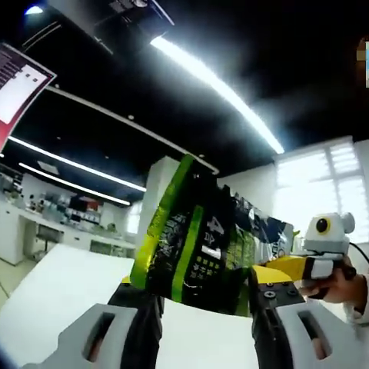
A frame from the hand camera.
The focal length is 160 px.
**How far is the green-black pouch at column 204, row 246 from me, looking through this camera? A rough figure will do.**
about 0.1 metres

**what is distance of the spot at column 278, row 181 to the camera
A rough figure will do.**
about 2.6 metres

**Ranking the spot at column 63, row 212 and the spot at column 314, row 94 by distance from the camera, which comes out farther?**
the spot at column 63, row 212

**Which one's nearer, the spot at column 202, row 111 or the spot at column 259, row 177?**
the spot at column 202, row 111

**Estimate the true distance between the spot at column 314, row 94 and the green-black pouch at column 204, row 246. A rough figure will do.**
about 2.6 metres

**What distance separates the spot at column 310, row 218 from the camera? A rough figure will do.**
about 1.9 metres

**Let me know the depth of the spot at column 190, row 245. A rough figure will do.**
about 0.1 metres

